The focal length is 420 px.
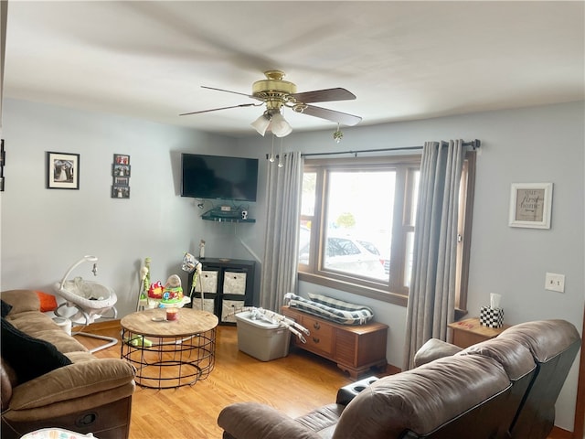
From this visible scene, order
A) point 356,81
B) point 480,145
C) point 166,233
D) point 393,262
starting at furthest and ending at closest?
point 166,233 > point 393,262 > point 480,145 > point 356,81

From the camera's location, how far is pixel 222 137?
5645mm

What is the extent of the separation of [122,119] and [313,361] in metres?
3.29

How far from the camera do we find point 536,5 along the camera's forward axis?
1617 mm

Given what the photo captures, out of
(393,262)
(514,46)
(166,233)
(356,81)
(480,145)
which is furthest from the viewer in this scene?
(166,233)

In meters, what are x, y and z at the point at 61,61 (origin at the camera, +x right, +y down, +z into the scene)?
(-1.44, -0.99, 2.66)

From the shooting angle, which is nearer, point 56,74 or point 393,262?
point 56,74

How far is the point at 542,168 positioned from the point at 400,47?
165cm

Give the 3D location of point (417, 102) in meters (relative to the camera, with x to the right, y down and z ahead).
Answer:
(0.95, -0.89, 3.23)

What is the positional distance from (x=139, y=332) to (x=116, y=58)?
1911 mm

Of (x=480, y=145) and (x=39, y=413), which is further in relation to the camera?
(x=480, y=145)

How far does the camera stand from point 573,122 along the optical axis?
292cm

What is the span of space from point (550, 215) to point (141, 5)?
2.88m

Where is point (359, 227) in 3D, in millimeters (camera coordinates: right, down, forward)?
(704, 81, 4449)

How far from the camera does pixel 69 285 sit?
13.9 feet

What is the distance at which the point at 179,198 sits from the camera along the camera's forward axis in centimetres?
525

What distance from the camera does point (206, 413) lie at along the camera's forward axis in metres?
3.03

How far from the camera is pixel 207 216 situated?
536 centimetres

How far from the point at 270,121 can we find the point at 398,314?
228 centimetres

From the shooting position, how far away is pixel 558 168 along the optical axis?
2.98m

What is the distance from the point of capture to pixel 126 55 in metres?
2.45

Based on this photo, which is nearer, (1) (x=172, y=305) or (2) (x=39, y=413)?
(2) (x=39, y=413)

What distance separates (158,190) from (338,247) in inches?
87.7
